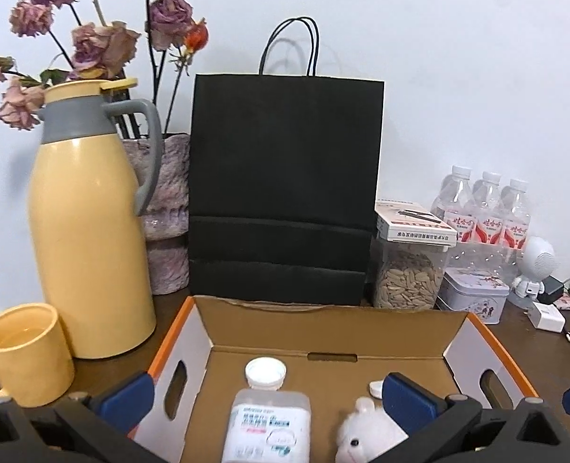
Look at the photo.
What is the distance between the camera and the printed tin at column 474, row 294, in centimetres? 47.4cm
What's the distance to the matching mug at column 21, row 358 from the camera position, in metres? 0.248m
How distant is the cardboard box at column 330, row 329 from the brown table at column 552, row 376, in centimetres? 33.8cm
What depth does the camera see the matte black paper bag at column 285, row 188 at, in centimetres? 47.4cm
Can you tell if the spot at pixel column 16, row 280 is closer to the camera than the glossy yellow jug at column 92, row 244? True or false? false
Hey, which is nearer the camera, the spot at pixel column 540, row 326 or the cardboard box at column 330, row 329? the cardboard box at column 330, row 329
